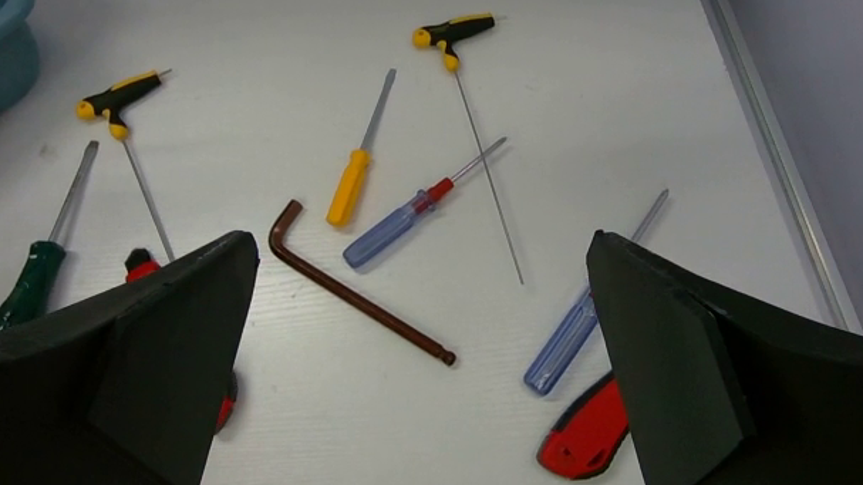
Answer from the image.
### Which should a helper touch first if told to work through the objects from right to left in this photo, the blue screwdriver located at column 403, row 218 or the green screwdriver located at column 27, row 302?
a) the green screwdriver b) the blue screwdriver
b

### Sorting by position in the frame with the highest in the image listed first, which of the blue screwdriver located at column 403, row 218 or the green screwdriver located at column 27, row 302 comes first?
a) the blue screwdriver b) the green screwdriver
a

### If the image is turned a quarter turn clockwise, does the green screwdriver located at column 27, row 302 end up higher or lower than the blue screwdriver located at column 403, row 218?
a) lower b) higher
b

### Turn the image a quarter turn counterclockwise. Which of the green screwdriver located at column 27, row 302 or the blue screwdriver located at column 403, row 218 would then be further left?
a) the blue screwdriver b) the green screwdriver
a

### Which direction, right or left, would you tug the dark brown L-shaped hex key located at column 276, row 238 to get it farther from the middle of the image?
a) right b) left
b

